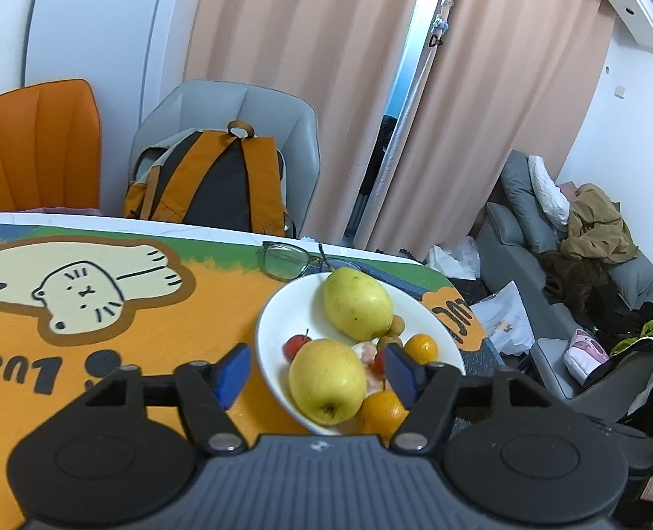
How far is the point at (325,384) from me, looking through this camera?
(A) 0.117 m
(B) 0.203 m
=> B
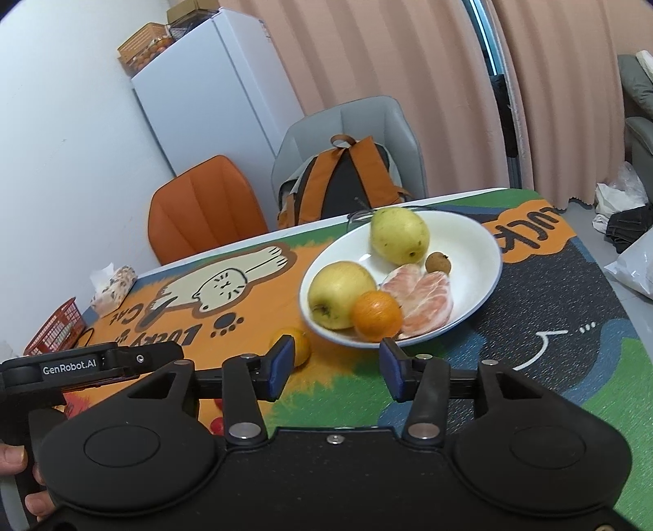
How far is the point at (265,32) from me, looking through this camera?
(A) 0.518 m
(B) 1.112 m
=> B
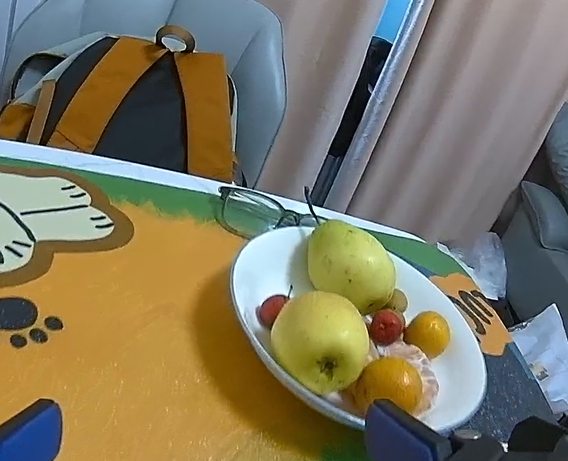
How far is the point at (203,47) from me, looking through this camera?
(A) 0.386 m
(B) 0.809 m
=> B
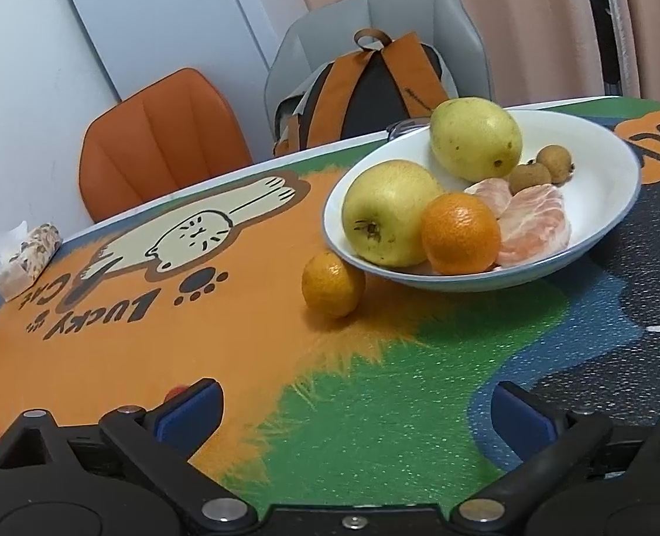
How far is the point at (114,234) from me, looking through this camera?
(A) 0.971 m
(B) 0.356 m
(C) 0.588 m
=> C
